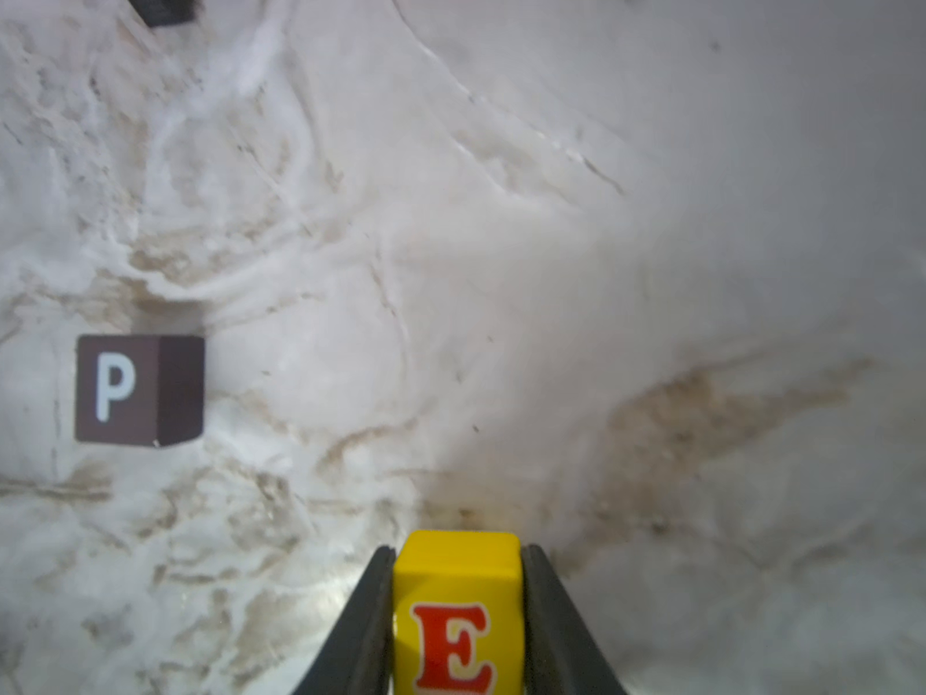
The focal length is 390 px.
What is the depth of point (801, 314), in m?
0.088
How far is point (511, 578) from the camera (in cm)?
7.6
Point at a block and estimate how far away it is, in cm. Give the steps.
Pixel: (457, 570)
Edges: (393, 612), (522, 612)
Size in pixels = 522 - 393 = 129 px
Physical size ≈ 2.5 cm
Distance = focal length * physical size / size in pixels = 390 * 2.5 / 129 = 7.6 cm
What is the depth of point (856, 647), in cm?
8.5
